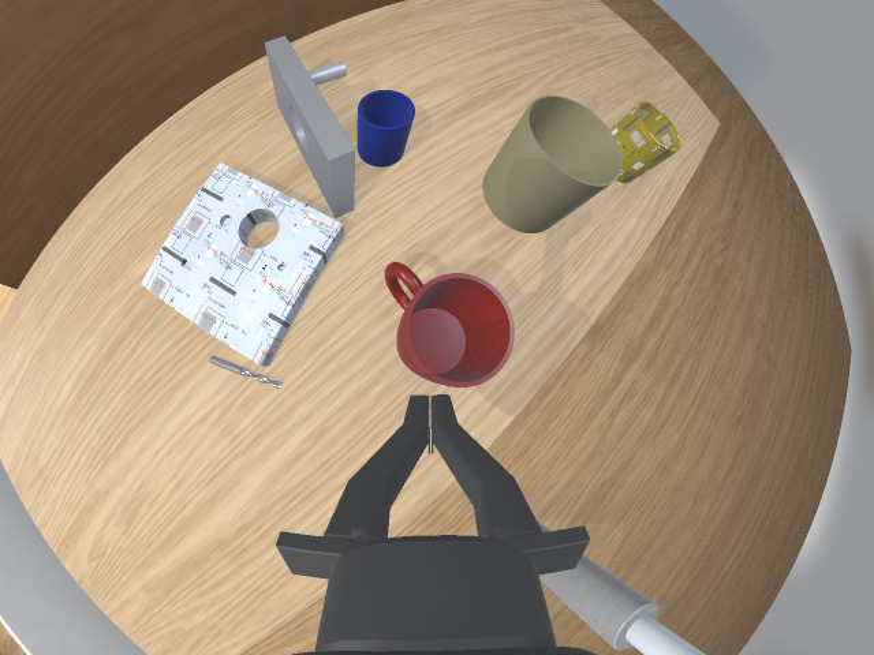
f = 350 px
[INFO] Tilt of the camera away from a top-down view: 14°
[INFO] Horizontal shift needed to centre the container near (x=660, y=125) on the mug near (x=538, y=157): 18.2 cm
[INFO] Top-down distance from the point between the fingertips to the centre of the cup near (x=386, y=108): 24.2 cm
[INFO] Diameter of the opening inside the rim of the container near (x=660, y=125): 7.0 cm
